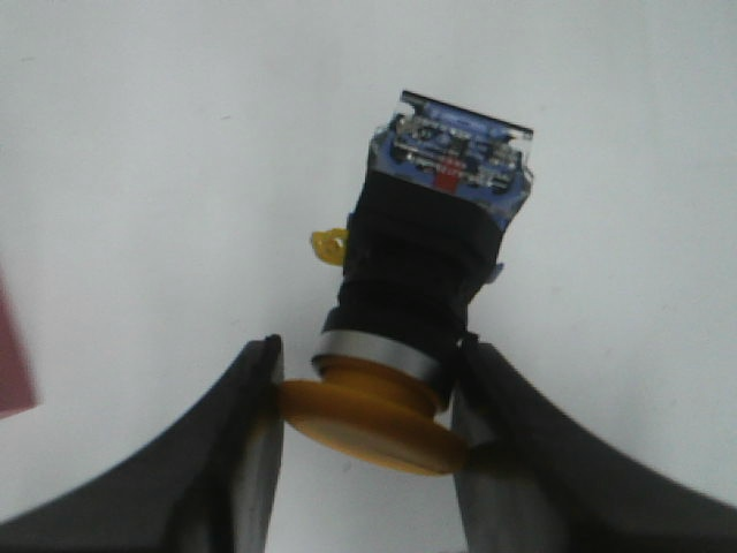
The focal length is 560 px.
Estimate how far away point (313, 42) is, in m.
0.224
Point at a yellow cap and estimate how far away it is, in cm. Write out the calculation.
Pixel: (370, 411)
Opposite edges: (284, 382), (464, 443)
Apparent size = √((464 − 284)² + (443 − 382)²) = 190 px
Actual size ≈ 3.5 cm
Distance from the camera = focal length × actual size / apparent size = 560 × 3.5 / 190 = 10.3 cm
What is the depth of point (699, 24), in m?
0.214
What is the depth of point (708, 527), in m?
0.058
